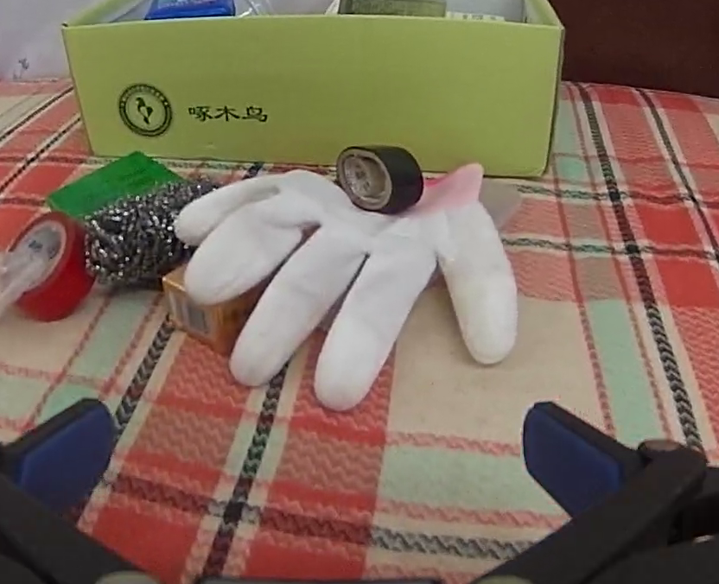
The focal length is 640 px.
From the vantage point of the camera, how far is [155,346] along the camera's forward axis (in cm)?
24.5

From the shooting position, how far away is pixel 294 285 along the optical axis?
0.766 feet

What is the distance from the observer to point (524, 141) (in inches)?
13.07

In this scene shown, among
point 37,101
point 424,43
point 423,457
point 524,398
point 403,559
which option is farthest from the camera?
point 37,101

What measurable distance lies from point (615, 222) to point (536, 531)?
7.58 inches

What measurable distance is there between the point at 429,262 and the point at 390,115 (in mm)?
115

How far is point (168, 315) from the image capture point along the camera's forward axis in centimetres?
25.2

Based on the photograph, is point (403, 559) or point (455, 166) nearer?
point (403, 559)

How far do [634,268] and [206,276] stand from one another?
0.643ft

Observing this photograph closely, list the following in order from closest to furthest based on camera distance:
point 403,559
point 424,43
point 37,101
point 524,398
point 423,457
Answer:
point 403,559
point 423,457
point 524,398
point 424,43
point 37,101

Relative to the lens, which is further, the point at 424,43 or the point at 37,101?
the point at 37,101

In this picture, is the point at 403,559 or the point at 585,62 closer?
the point at 403,559

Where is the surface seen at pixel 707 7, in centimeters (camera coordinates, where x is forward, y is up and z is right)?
(42.9, 22.4, 28.7)

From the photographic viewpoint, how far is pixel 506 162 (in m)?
0.342

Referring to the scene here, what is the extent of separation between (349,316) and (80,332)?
0.115 m

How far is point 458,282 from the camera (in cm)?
25.1

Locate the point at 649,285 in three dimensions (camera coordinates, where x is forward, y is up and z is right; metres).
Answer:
(0.276, 0.001, 0.134)

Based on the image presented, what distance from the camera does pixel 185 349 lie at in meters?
0.245

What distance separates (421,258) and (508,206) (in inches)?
3.37

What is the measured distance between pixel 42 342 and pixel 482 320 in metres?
0.178

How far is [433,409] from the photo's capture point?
0.735 ft

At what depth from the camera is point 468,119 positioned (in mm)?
328

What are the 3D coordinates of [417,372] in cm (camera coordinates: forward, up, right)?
(23.8, -3.0, 2.2)
